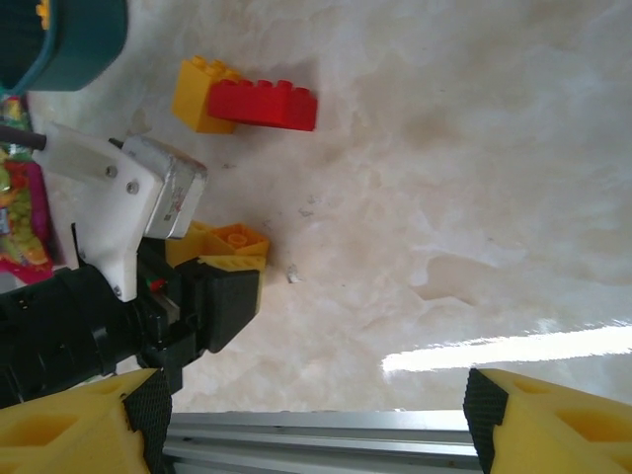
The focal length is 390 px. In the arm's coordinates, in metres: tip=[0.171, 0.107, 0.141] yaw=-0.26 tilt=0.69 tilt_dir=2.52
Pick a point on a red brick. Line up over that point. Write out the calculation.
Red brick: at (265, 104)
Going straight down, the gripper lands at: (477, 263)
Gap right in the picture ~ -0.114 m
Gap up in the picture ~ 0.082 m
Picture right, in the arm's axes = (cos(yaw), sin(yaw)) = (cos(-0.26), sin(-0.26)) = (0.966, -0.257)
Picture up, in the arm's axes = (-sin(yaw), cos(yaw)) = (0.257, 0.966)
Move = gap right * picture right + gap up * picture up = -0.114 * (0.966, -0.257) + 0.082 * (0.257, 0.966) = (-0.089, 0.109) m
New position = tip + move = (0.171, 0.107) + (-0.089, 0.109) = (0.082, 0.216) m
Length of the move = sqrt((-0.089)**2 + 0.109**2) = 0.141 m
Already lined up (within 0.02 m)? 0.141 >= 0.02, so no
